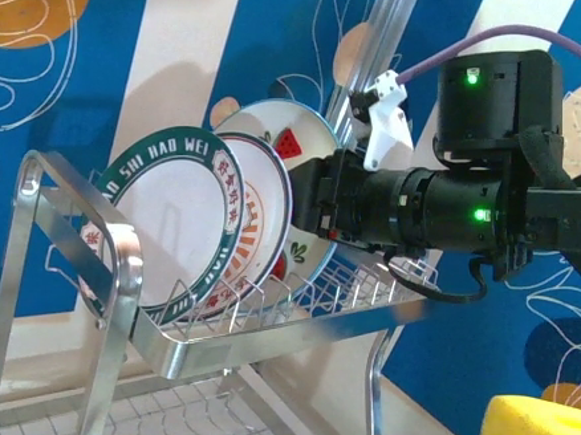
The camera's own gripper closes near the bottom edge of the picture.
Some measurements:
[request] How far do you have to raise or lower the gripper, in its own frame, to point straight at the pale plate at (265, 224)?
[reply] down 4.3 in
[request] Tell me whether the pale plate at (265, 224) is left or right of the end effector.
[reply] right
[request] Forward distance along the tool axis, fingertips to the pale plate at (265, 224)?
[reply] 12.5 in
